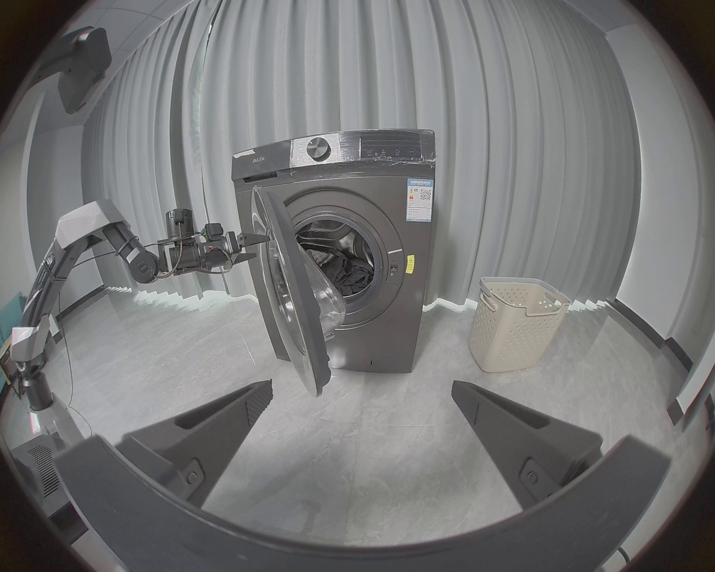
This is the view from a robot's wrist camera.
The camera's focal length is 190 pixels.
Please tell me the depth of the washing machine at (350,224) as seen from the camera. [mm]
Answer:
511
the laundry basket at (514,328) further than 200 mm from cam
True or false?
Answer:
True.
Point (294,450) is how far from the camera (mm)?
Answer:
471
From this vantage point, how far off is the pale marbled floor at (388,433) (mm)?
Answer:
525
